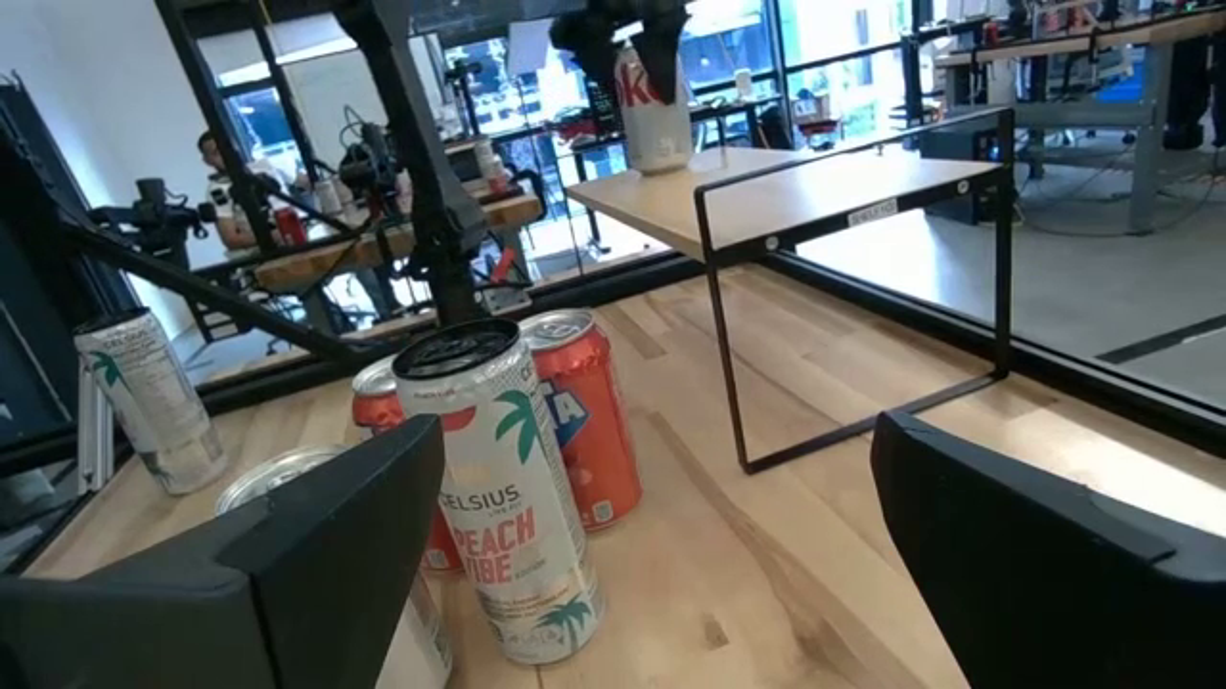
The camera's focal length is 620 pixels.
**Question:** Moving the slim can seen at (125, 353) and the red can seen at (567, 343) only sideways so that one eclipses the other as seen from the camera, which gets eclipsed, the slim can seen at (125, 353) or the red can seen at (567, 343)?
**Answer:** the slim can

**Question:** A pointer held at the Diet Coke can seen at (654, 121) should indicate the slim can seen at (125, 353). Which way in the image does it aim horizontally, right or left?
**Answer:** left

**Question:** In a mirror-image copy of the picture, is the red can seen at (567, 343) farther left than the slim can seen at (125, 353)?
**Answer:** yes

**Question:** With one ping from a sonar on the camera, would it pick up the echo off the slim can seen at (125, 353) after the one off the red can seen at (567, 343)?
**Answer:** yes

